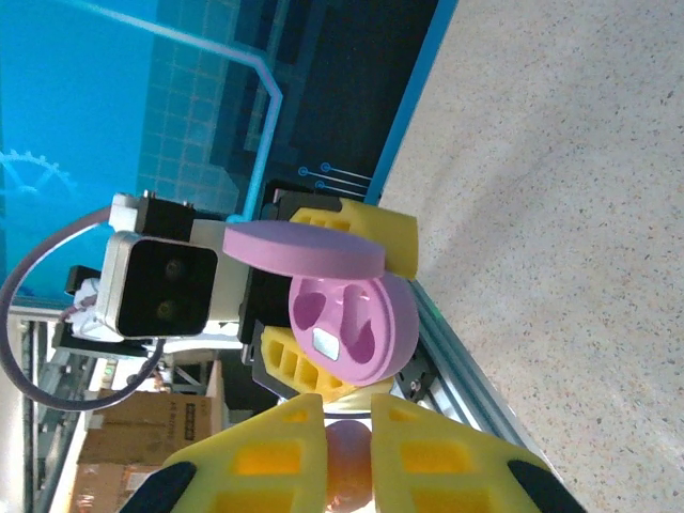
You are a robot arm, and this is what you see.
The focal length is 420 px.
What's the front-to-back distance from the point at [344, 487] to the point at [139, 353], relative to the camera? Answer: 39.5 cm
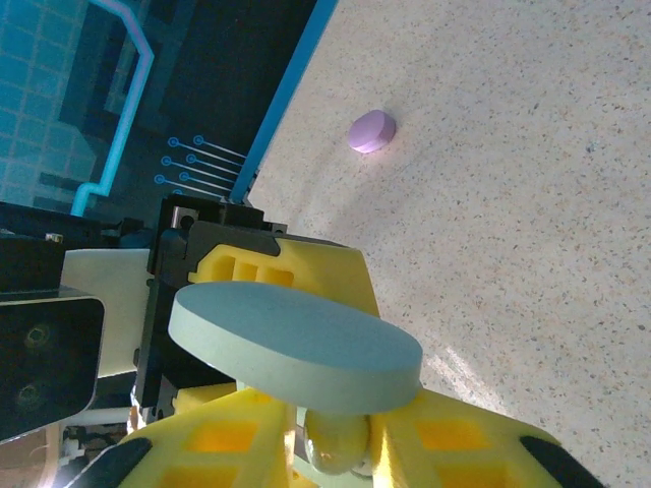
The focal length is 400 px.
What's the front-to-back distance from the point at [27, 383] to the point at [120, 264], relative to the camera? Answer: 4.1 cm
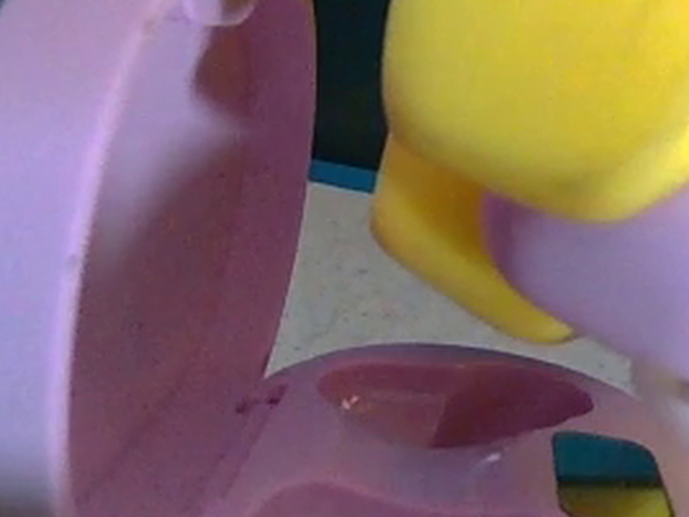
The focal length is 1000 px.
What's the front-to-back distance from the point at [518, 1] to the point at [520, 489], relative to the camera? Answer: 2.3 cm
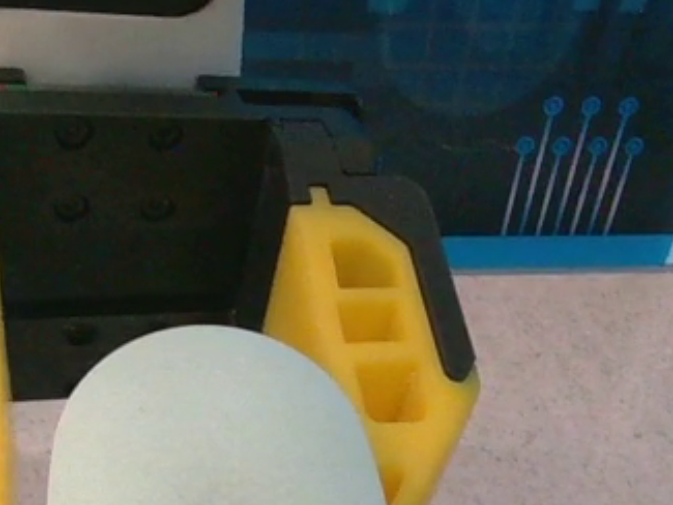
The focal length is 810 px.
What's the front-to-back distance from the point at [398, 448] to the point at [90, 52], relative to the camera? Answer: 3.2 cm
